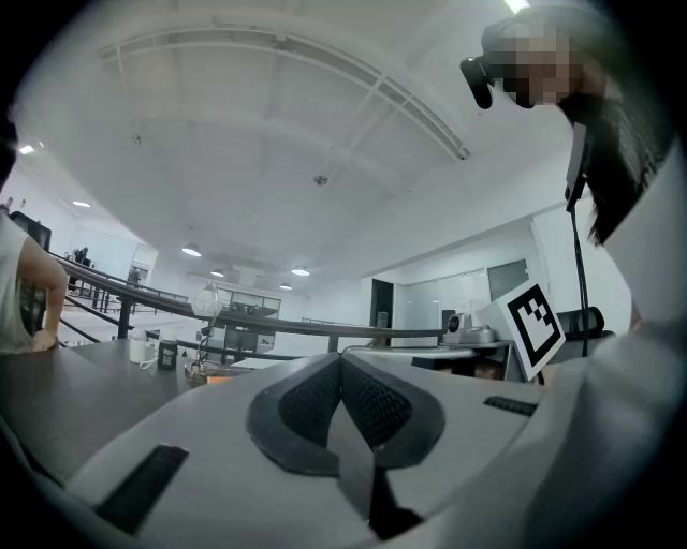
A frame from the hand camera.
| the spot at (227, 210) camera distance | 3.5 m |
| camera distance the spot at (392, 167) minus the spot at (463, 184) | 0.6 m |
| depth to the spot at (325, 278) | 5.5 m |
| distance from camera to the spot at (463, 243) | 2.1 m |
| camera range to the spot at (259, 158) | 2.4 m |
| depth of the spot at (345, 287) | 5.4 m |
